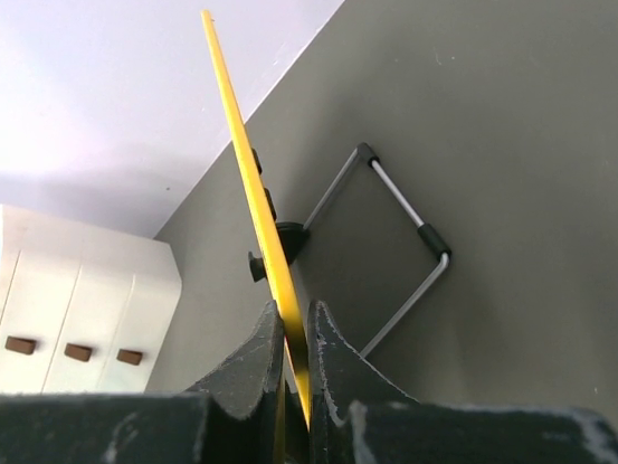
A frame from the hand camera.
[request] The spot at 38,65 is how far from the camera?
[A] 22 in
[B] 40 in
[C] 74 in
[reply] [A]
[request] How far off is the spot at 449,357 from whoever took this picture?
[A] 10 in
[B] 20 in
[reply] [A]
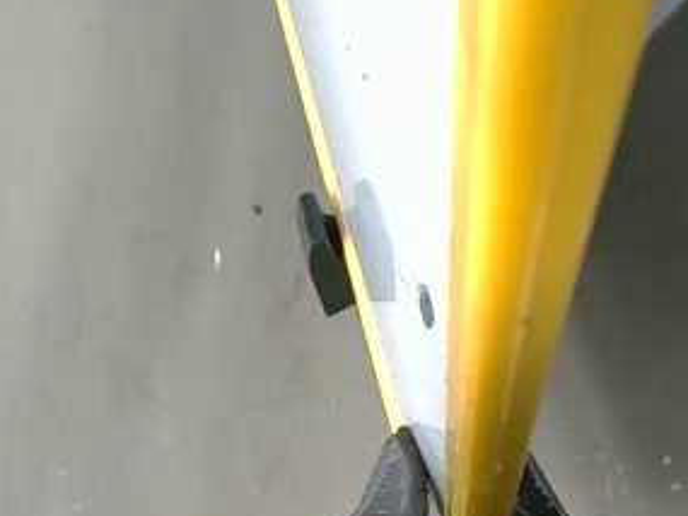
[request] The spot at 327,418 is how far from the camera?
[A] 10 in
[B] 2 in
[C] 3 in
[D] 5 in
[reply] [A]
[request] How far off is the spot at 341,481 from whoever took this picture?
[A] 6 in
[B] 10 in
[reply] [B]
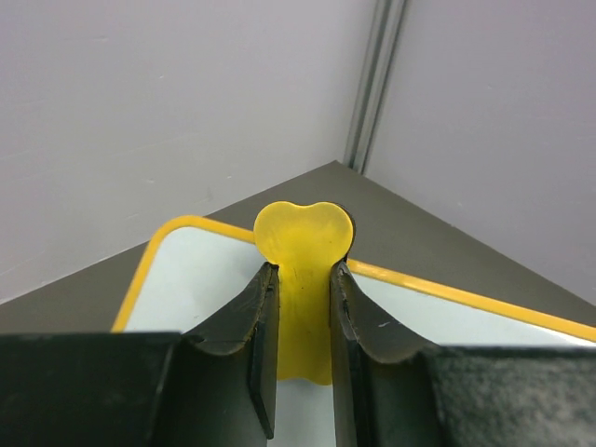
[request] The spot at 415,95 is how far from the camera?
[A] 8 in
[B] 18 in
[reply] [B]
[request] How far off is the spot at 500,15 from whoever took this picture?
[A] 15 in
[B] 8 in
[C] 27 in
[D] 50 in
[reply] [A]
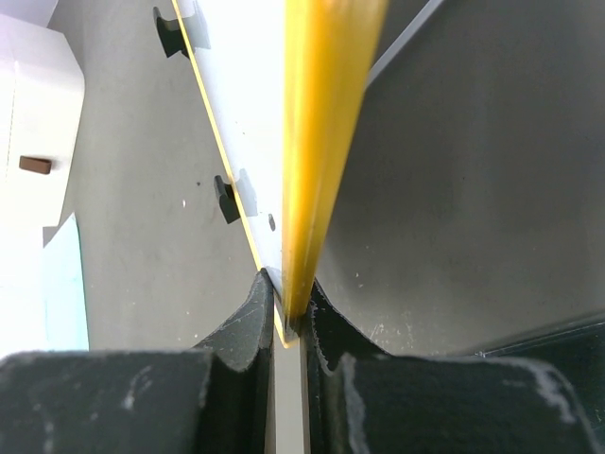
[request] The spot at 479,209 is how far from the camera? Roughly is fine.
[reply] 5 in
[request] How far off is the spot at 243,329 from whoever took this picture?
[A] 4 in
[B] 5 in
[reply] [A]
